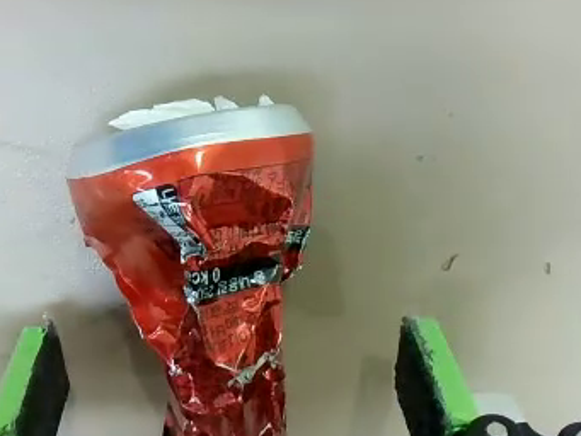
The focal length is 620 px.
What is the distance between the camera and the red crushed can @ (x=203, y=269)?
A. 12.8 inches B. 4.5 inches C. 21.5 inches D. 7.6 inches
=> B. 4.5 inches
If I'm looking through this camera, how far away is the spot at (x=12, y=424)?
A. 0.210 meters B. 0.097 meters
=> B. 0.097 meters
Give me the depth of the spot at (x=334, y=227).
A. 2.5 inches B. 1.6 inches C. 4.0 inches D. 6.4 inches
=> D. 6.4 inches
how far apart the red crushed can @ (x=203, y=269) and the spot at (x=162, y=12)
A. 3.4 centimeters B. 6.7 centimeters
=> B. 6.7 centimeters
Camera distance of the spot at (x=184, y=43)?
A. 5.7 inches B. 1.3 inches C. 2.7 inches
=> A. 5.7 inches
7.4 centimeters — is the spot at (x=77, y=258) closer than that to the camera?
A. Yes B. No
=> B. No
